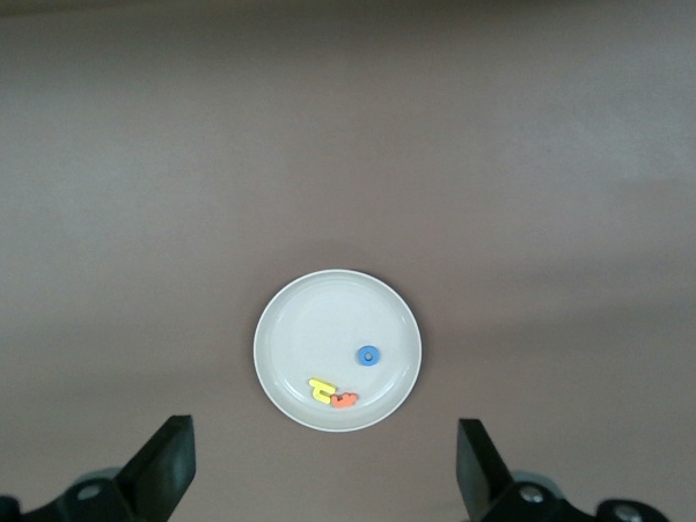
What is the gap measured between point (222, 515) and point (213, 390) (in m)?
0.170

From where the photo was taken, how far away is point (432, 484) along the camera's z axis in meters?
0.565

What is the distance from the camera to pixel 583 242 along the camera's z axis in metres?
0.529

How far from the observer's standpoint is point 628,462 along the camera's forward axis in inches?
21.85

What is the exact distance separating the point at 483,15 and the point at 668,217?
32.4 cm

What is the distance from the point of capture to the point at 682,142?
51.4 cm

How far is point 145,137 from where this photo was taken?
0.526 m

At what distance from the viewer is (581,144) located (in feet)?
1.695

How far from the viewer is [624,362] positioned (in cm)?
54.3

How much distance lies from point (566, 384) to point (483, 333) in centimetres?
12.5

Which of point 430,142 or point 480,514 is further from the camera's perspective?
point 430,142

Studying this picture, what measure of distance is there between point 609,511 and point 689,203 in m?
0.566

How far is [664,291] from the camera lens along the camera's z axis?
20.98 inches

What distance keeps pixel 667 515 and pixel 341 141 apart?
0.631 meters

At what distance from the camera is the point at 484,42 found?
19.97 inches

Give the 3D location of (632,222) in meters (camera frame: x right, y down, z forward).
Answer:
(0.342, -0.046, 0.525)

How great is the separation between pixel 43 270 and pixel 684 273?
77.9cm

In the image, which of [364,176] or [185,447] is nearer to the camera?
[185,447]

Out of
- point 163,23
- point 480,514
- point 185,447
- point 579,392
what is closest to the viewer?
point 480,514

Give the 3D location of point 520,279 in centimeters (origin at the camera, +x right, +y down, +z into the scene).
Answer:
(20.9, 2.2, 53.5)

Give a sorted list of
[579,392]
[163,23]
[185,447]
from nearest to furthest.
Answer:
[185,447], [163,23], [579,392]

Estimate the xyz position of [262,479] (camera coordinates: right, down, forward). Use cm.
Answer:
(-11.0, 28.0, 57.1)

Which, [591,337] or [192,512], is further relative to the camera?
[192,512]
